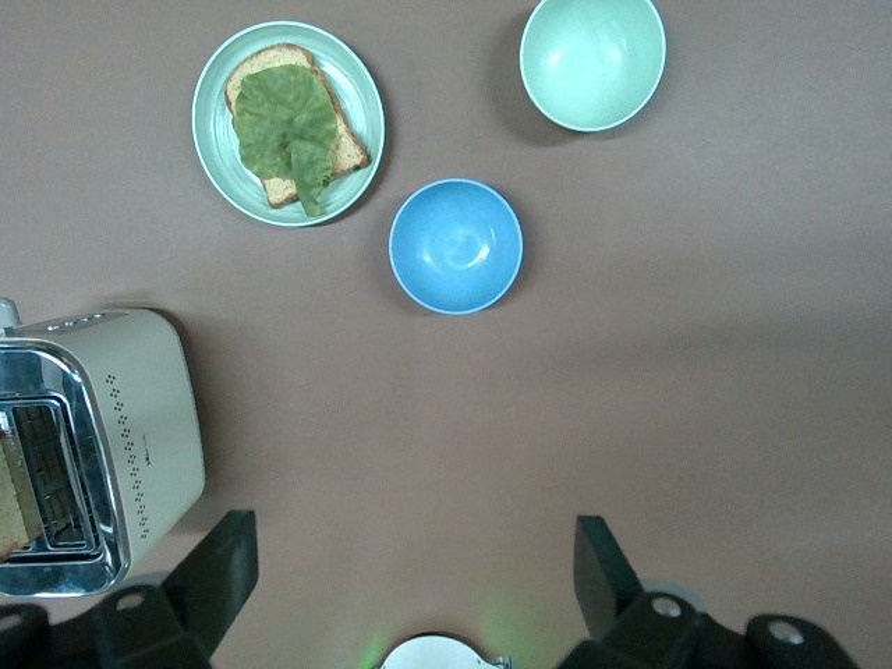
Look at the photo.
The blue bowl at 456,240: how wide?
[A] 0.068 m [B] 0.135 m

[B]

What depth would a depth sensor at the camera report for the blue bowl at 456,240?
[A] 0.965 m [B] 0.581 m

[B]

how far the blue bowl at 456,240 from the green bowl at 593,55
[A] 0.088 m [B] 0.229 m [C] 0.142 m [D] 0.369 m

[B]

